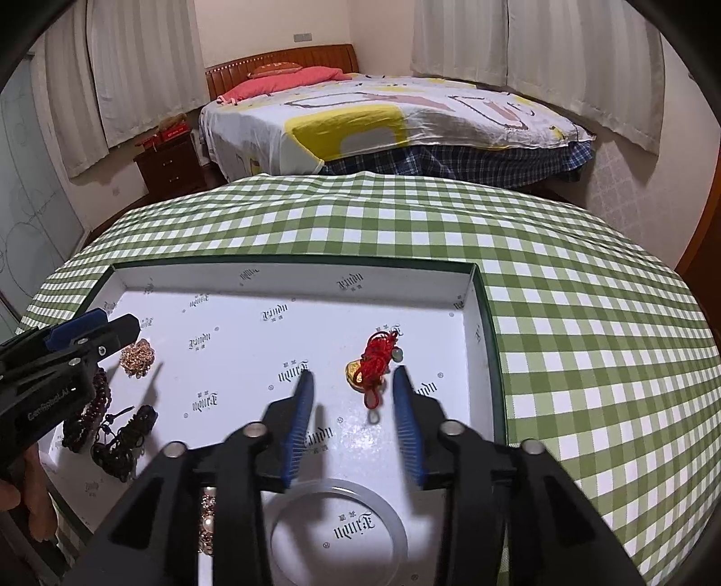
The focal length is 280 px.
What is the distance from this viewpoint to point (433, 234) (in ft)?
0.712

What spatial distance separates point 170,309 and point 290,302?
10.8cm

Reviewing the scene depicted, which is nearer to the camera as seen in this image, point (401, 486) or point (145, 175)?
point (401, 486)

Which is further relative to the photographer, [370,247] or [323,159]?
[323,159]

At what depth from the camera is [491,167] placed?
0.576 metres

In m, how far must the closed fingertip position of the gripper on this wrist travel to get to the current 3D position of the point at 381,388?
0.019

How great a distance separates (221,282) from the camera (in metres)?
0.190

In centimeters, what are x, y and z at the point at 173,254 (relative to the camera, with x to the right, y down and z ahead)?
(-19.3, -6.0, 25.1)

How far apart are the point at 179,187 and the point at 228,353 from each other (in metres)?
2.066

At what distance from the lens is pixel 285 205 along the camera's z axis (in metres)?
0.257

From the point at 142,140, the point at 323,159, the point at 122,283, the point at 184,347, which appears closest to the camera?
the point at 184,347

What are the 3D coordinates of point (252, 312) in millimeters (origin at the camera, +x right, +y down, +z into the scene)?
(-68, 2, 182)

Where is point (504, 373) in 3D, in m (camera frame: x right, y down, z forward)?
(0.088, 0.037, 0.138)

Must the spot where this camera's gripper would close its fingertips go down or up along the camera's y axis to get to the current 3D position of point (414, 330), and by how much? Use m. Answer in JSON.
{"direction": "up", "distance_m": 0.024}

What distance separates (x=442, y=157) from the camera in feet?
1.583

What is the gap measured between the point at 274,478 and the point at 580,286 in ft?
0.827

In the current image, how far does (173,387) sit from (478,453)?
172mm

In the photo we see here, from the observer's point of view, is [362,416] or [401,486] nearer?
[401,486]

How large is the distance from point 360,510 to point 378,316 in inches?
4.39

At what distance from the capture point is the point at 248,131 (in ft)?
1.591

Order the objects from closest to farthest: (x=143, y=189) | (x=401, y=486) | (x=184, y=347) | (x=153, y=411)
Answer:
(x=401, y=486)
(x=153, y=411)
(x=184, y=347)
(x=143, y=189)

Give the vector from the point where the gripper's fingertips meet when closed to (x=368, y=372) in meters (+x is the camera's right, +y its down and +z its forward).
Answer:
(0.008, -0.005, 0.005)

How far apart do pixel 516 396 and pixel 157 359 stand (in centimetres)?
23.5

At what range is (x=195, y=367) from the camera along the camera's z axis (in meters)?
0.156

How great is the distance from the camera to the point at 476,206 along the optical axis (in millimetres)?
292

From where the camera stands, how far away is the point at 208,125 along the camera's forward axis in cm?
119.0

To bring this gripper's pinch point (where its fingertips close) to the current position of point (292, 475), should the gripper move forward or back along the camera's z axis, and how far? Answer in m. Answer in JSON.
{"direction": "back", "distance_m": 0.061}
